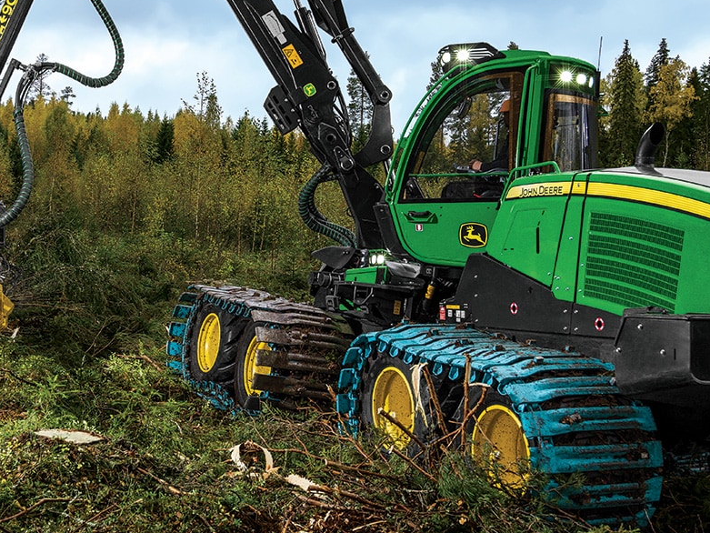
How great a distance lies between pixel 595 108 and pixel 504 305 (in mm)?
1714

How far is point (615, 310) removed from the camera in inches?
183

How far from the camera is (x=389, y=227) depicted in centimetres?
718

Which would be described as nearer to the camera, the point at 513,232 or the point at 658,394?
the point at 658,394

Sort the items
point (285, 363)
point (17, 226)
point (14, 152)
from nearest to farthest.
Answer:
1. point (285, 363)
2. point (17, 226)
3. point (14, 152)

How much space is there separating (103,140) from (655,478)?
30.5 metres

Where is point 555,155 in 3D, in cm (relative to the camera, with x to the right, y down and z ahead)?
(136, -76, 591)

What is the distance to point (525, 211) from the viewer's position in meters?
5.41

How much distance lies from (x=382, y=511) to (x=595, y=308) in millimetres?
1649

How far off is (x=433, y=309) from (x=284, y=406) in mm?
1464

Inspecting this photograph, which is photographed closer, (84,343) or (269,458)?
(269,458)

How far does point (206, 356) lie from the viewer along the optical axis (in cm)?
873

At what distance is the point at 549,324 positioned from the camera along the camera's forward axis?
16.8 ft

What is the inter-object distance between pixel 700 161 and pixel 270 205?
17.9m

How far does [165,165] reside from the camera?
19.4m

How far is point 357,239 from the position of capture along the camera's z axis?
7786 millimetres

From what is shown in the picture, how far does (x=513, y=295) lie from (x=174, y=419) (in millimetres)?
2899

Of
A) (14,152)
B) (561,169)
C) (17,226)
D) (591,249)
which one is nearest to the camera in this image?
(591,249)

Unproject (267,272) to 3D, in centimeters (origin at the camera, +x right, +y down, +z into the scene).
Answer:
(-152, 10, 1528)

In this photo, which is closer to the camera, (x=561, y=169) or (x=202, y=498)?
(x=202, y=498)

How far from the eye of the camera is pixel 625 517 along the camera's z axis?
13.6 feet

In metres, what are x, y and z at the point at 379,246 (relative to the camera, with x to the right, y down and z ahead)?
(0.21, -0.18, 7.55)

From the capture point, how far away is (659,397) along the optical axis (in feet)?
12.9
